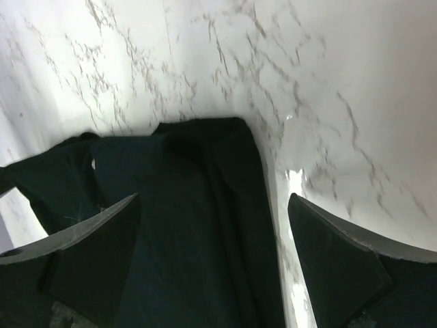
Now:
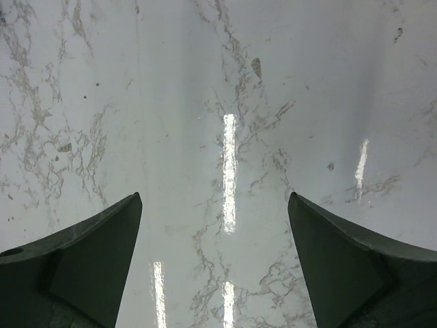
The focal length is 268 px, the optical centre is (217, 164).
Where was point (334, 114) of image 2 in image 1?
out of view
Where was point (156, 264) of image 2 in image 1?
out of view
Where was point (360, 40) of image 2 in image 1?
out of view
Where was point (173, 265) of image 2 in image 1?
out of view
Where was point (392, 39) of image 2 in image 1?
out of view
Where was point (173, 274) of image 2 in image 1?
out of view
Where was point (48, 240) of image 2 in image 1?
on the gripper
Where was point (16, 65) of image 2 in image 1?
hidden
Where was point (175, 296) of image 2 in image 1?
out of view
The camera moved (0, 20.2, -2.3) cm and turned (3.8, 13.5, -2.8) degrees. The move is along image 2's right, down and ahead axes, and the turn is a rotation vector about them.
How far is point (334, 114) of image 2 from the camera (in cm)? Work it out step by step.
Match in image 1: out of view, so can't triangulate
Depth ≈ 19.4 cm
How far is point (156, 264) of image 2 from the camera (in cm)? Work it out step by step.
Match in image 1: out of view, so can't triangulate
Depth ≈ 29.7 cm
